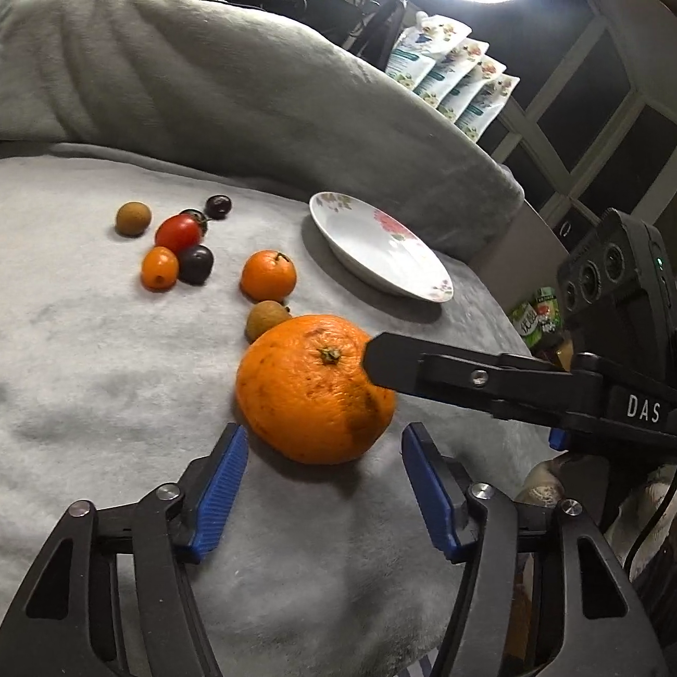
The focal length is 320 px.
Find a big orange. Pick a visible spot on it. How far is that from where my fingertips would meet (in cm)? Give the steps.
Where the fingertips would meet: pixel (325, 429), depth: about 13.1 cm
Big orange: pixel (306, 396), depth: about 12.1 cm
Ahead = object depth - fingertip depth = 12.1 - 13.1 = -1.0 cm
Right of the fingertips: about -0.7 cm
Down from the fingertips: about -1.6 cm
Total distance = sqrt(ahead^2 + right^2 + down^2) = sqrt((-1.0)^2 + (-0.7)^2 + (-1.6)^2) = 2.0 cm
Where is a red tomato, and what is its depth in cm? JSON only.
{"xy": [179, 234], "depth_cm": 18.7}
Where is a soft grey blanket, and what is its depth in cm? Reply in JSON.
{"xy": [64, 381], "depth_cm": 11.1}
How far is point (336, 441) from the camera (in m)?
0.124
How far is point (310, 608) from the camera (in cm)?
10.0
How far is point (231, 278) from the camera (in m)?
0.216
